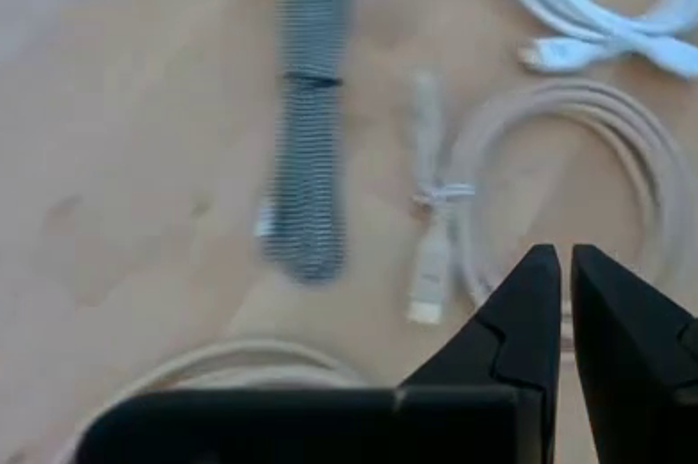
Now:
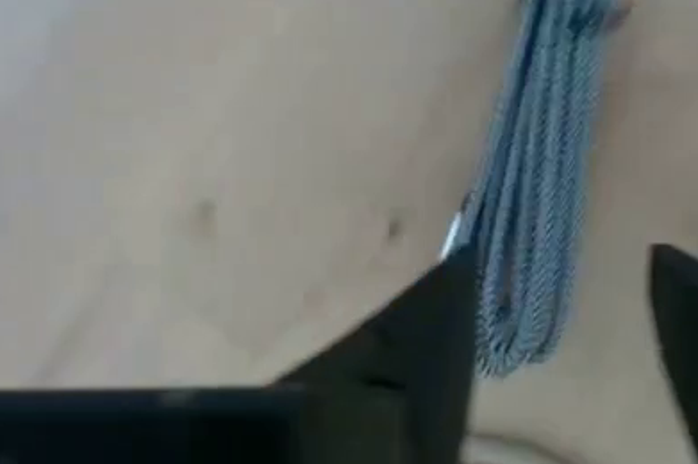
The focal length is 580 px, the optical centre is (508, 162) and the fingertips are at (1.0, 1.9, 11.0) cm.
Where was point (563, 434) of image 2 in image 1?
[317, 330]
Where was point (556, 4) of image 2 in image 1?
[305, 77]
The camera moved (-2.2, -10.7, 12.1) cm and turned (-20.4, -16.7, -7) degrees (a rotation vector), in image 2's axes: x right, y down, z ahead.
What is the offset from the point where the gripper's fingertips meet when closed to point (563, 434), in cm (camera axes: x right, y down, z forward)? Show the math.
Same point in image 1: (317, 330)
Lens distortion: small
With the camera's turn undone = (317, 330) rotated by (20.4, 16.7, 7) degrees = (492, 103)
Disparity in y = 103 - 434 = -331 px
Pixels from centre = 103 - 162 = -59 px
Depth = (focal length · move down - pixels from centre · move ahead) / disparity = (580 · (-10.7) - (-59) · 12.1) / (-331) = (-6206 - (-713.9)) / (-331) = -5492.1 / (-331) = 16.6 cm
Right of the camera = (x - centre x) · depth / focal length = (563 - 508) · 16.6 / 580 = 1.6 cm
Down from the camera = (y - centre y) · depth / focal length = (434 - 162) · 16.6 / 580 = 7.8 cm
From the fingertips = (right, down, depth) - fingertips = (1.6, 7.8, 16.6) - (1.0, 1.9, 11.0) = (0.6, 5.9, 5.6) cm
Between the fingers? no
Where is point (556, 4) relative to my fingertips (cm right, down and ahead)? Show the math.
Same point in image 1: (305, 77)
Lens distortion: small
With the camera's turn undone = (305, 77) rotated by (20.4, 16.7, 7) degrees = (495, -161)
Disparity in y = -161 - 4 = -165 px
Pixels from centre = -161 - 162 = -323 px
Depth = (focal length · move down - pixels from centre · move ahead) / disparity = (580 · (-10.7) - (-323) · 12.1) / (-165) = (-6206 - (-3908.3)) / (-165) = -2297.7 / (-165) = 13.9 cm
Right of the camera = (x - centre x) · depth / focal length = (556 - 508) · 13.9 / 580 = 1.2 cm
Down from the camera = (y - centre y) · depth / focal length = (4 - 162) · 13.9 / 580 = -3.8 cm
From the fingertips = (right, down, depth) - fingertips = (1.2, -3.8, 13.9) - (1.0, 1.9, 11.0) = (0.2, -5.7, 2.9) cm
Between the fingers? no
